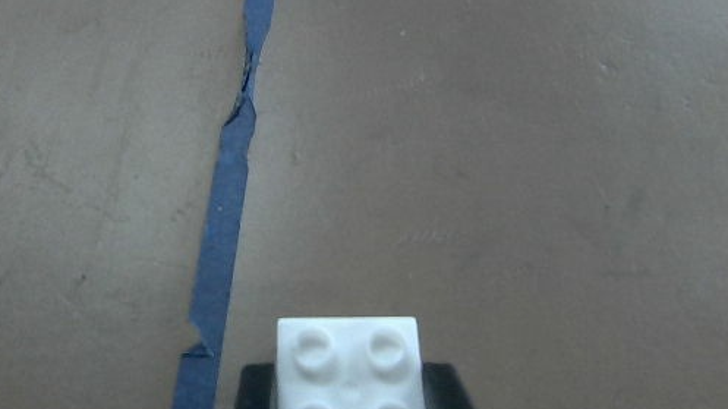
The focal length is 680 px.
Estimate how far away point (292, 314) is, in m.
0.175
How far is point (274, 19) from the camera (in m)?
0.229
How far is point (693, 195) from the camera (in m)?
0.191
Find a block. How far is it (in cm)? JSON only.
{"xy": [350, 399], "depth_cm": 14.3}
